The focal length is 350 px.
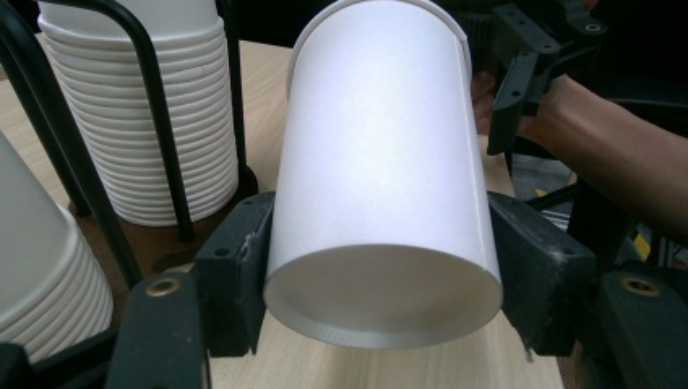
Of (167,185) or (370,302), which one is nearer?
(370,302)

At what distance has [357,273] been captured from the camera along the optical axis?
68mm

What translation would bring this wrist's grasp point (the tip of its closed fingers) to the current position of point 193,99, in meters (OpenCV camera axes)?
(-0.080, -0.050, 0.049)

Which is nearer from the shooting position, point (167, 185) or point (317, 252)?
point (317, 252)

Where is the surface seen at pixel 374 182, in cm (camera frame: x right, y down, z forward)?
(0.6, -0.2, 6.7)

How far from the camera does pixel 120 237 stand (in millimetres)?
137

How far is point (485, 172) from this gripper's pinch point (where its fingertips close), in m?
0.220

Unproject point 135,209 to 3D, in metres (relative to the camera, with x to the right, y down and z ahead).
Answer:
(-0.110, 0.008, 0.185)

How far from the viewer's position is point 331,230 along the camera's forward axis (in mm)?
64

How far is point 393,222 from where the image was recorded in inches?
2.45

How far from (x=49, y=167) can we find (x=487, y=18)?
0.966 ft

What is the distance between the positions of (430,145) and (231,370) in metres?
0.131

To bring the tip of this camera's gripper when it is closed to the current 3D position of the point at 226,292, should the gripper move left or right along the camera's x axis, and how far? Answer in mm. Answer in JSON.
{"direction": "left", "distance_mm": 33}

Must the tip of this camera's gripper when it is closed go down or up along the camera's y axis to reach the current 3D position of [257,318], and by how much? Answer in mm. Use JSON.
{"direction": "down", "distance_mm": 20}

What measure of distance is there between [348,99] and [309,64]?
2.2 cm

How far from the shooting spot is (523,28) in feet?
0.513

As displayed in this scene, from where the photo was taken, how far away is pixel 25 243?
10.4 centimetres

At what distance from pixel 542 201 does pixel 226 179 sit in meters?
1.100

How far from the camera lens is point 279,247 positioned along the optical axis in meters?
0.071

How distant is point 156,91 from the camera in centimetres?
13.6

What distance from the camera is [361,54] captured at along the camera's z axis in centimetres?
8.4

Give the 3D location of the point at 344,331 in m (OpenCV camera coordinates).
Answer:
(0.000, 0.034, 0.087)

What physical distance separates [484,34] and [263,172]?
0.170 meters

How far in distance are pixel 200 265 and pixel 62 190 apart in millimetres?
224

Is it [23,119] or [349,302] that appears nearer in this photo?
[349,302]

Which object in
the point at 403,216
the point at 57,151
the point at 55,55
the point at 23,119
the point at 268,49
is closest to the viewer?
the point at 403,216

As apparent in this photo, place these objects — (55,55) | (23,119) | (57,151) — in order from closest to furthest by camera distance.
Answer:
(55,55)
(57,151)
(23,119)
